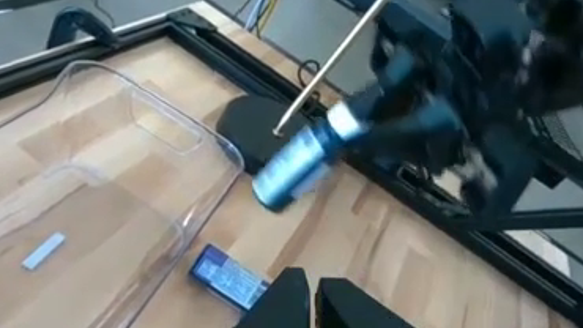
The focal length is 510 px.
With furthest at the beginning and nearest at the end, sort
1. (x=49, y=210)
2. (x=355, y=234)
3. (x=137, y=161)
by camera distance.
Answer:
(x=355, y=234) → (x=137, y=161) → (x=49, y=210)

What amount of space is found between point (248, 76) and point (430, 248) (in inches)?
13.86

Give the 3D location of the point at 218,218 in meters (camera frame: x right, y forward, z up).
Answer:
(-0.077, 0.529, -0.057)

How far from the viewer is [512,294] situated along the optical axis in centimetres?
69.5

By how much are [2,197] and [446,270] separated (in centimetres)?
51.8

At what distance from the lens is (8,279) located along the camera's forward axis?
0.37 meters

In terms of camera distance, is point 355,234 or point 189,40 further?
point 189,40

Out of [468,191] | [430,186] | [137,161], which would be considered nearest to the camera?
[468,191]

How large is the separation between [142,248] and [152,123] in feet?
0.61

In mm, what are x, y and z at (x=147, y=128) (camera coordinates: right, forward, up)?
(-164, 579, 40)

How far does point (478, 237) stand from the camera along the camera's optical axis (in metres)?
0.72

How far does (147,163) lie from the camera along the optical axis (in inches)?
21.18

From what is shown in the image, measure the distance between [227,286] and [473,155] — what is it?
0.764 feet

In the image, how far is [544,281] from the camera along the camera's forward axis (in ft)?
2.27

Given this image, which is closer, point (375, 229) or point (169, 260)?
point (169, 260)

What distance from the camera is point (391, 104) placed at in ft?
1.25

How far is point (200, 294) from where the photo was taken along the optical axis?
1.460ft

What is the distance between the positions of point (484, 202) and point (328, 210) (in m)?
0.29

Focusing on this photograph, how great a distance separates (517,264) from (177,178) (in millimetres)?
480

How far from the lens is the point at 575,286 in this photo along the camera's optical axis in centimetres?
68.0

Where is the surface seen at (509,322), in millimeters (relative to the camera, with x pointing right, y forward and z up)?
(276, 643, -201)

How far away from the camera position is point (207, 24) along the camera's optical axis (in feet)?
2.64

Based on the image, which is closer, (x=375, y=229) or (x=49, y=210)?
(x=49, y=210)
